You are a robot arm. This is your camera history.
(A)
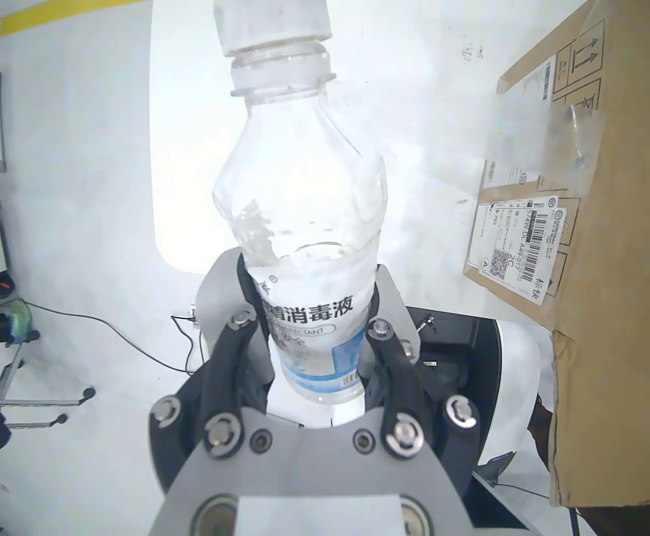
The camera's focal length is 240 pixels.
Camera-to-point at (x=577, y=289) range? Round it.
15 cm
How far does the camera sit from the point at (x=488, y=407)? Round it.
66 cm
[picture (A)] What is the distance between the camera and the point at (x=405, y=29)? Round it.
26 cm
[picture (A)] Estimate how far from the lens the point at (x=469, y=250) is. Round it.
31 cm
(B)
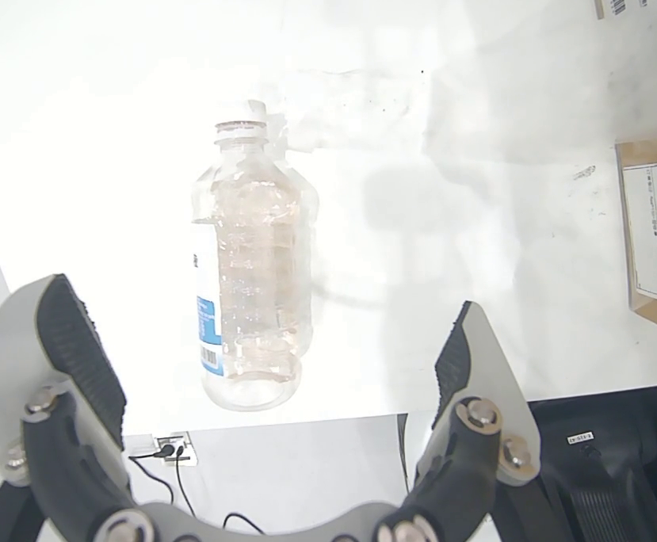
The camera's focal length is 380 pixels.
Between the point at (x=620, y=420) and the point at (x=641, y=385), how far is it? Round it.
52 cm
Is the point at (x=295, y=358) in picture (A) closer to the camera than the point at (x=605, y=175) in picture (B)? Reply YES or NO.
YES
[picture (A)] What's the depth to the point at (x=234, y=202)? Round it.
8 cm
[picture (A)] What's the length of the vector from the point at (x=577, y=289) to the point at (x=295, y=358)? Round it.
19 cm
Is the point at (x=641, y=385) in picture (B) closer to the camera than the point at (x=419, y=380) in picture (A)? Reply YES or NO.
NO
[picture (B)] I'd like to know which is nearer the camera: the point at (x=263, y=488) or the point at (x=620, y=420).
the point at (x=620, y=420)
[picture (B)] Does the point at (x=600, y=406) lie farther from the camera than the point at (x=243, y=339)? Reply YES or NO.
YES
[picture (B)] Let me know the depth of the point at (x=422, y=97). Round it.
24 cm
